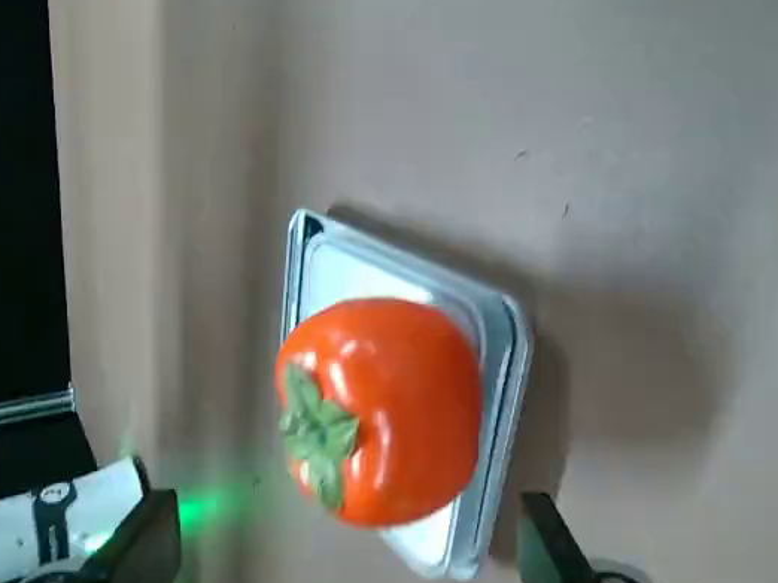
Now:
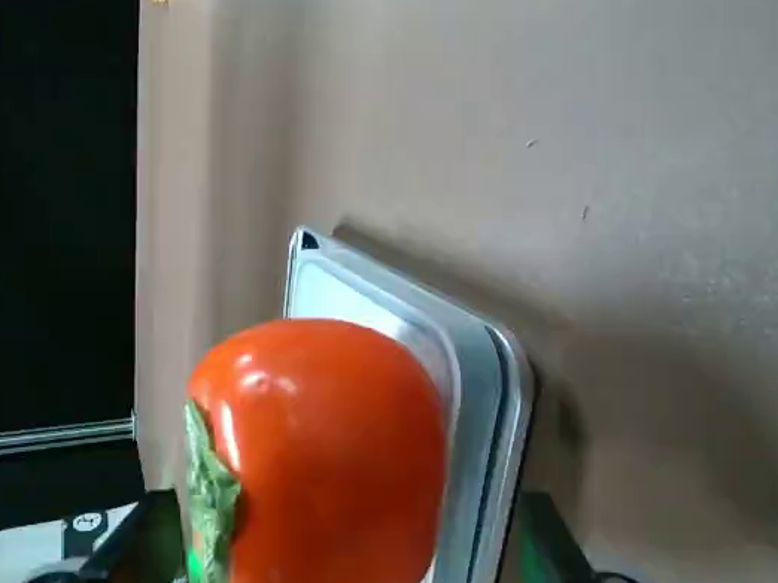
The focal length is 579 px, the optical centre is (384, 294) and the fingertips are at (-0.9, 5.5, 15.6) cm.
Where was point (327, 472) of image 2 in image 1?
[409, 406]
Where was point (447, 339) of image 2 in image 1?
[475, 307]
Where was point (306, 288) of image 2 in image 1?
[323, 267]
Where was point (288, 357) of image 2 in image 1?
[369, 327]
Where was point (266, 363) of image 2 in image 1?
[355, 333]
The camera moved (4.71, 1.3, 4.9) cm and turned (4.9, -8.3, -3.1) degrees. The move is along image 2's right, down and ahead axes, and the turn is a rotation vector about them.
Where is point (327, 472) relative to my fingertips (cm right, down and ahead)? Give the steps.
In image 1: (409, 406)
Lens distortion: small
With the camera's turn undone = (409, 406) rotated by (-4.9, 8.3, 3.1) degrees = (488, 464)
Parallax in x = 488 - 327 = 161 px
Pixels from centre = 488 - 384 = 104 px
Depth = (focal length × move right - pixels from centre × move ahead) / parallax = (579 × 4.71 - 104 × 4.9) / 161 = (2727.09 - 509.6) / 161 = 2217.49 / 161 = 13.8 cm
Right of the camera = (x - centre x) × depth / focal length = (327 - 384) × 13.8 / 579 = -1.4 cm
Down from the camera = (y - centre y) × depth / focal length = (472 - 294) × 13.8 / 579 = 4.2 cm
From the fingertips = (right, down, depth) - fingertips = (-1.4, 4.2, 13.8) - (-0.9, 5.5, 15.6) = (-0.5, -1.3, -1.8) cm
Would the fingertips close on that exact spot? maybe
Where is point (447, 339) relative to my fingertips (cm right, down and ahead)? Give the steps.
In image 1: (475, 307)
Lens distortion: small
With the camera's turn undone = (475, 307) rotated by (-4.9, 8.3, 3.1) degrees = (562, 366)
Parallax in x = 562 - 447 = 115 px
Pixels from centre = 562 - 384 = 178 px
Depth = (focal length × move right - pixels from centre × move ahead) / parallax = (579 × 4.71 - 178 × 4.9) / 115 = (2727.09 - 872.2) / 115 = 1854.89 / 115 = 16.1 cm
Right of the camera = (x - centre x) × depth / focal length = (447 - 384) × 16.1 / 579 = 1.8 cm
Down from the camera = (y - centre y) × depth / focal length = (339 - 294) × 16.1 / 579 = 1.3 cm
From the fingertips = (right, down, depth) - fingertips = (1.8, 1.3, 16.1) - (-0.9, 5.5, 15.6) = (2.7, -4.2, 0.5) cm
Would the fingertips close on that exact spot? no
